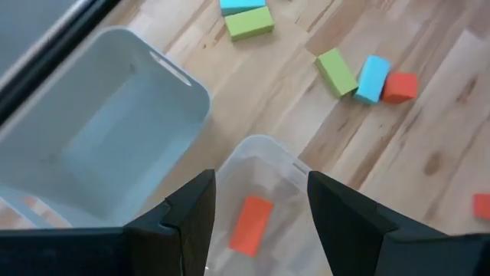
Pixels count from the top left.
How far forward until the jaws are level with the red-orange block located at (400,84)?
~22.2cm

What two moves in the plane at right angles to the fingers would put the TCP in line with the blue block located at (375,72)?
Right by 16.1cm and up by 2.8cm

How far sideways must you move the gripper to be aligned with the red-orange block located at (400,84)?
Right by 18.5cm

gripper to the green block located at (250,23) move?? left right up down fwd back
Left by 0.6cm, up by 8.9cm and forward by 26.6cm

